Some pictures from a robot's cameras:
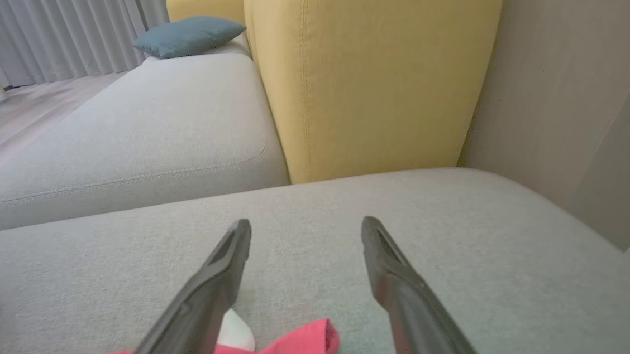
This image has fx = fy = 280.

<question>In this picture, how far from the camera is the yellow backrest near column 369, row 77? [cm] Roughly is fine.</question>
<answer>39 cm</answer>
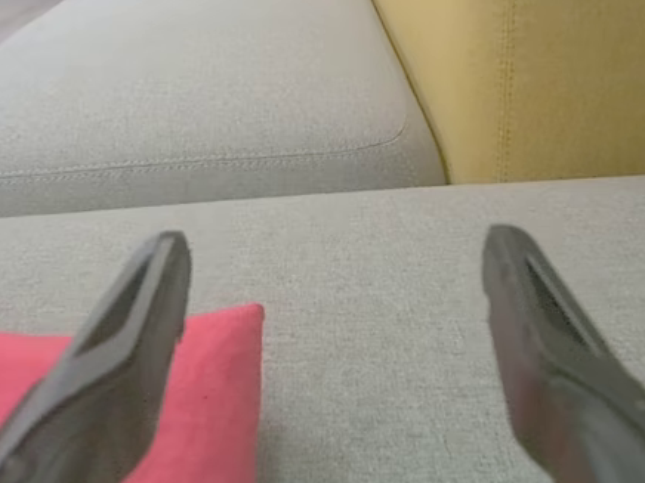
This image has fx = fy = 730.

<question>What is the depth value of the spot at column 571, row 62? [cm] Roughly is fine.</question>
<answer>53 cm</answer>
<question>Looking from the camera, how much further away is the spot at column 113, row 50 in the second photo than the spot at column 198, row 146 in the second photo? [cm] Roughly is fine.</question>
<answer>18 cm</answer>
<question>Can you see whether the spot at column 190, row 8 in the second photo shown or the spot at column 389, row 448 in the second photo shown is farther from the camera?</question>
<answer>the spot at column 190, row 8 in the second photo shown</answer>
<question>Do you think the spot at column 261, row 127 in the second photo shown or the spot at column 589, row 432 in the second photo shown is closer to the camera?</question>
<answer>the spot at column 589, row 432 in the second photo shown</answer>
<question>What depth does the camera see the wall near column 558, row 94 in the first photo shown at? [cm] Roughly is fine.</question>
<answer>36 cm</answer>
